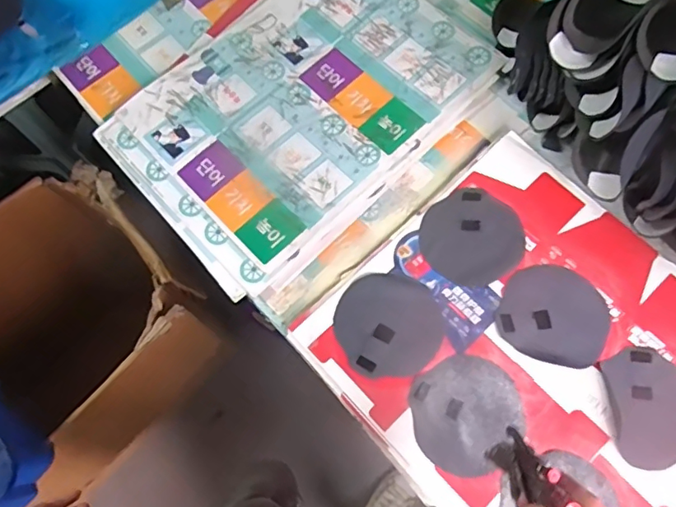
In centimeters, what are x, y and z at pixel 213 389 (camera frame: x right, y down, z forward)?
(-36.4, 39.9, 152.8)

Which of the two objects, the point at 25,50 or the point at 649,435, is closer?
the point at 649,435

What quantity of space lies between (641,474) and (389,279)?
1.337 feet

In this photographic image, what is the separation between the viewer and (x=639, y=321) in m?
0.731

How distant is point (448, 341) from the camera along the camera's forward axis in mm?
730

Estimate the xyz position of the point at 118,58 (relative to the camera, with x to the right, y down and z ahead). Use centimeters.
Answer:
(-39.1, -34.8, 93.2)

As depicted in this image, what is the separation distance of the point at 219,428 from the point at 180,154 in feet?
3.240

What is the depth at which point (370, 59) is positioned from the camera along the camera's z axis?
2.986 feet

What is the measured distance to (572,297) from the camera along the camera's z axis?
0.744 meters

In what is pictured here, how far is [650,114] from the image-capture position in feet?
2.204

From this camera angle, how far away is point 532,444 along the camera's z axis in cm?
68.0

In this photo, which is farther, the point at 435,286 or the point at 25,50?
the point at 25,50

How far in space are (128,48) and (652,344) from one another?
0.985m

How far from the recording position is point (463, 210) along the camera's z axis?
0.791 metres

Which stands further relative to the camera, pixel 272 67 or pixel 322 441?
pixel 322 441

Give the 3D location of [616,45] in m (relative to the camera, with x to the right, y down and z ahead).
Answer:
(0.361, -0.269, 0.677)

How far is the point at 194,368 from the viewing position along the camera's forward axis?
109.5 centimetres

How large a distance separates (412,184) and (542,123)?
237 mm

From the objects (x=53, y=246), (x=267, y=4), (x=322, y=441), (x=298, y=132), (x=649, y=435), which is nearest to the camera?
(x=649, y=435)

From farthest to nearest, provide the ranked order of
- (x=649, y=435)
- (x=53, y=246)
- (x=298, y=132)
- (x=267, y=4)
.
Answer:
(x=53, y=246) → (x=267, y=4) → (x=298, y=132) → (x=649, y=435)

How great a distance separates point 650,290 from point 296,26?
72.2 cm

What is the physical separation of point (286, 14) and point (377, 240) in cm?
46.8

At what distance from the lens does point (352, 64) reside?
2.976ft
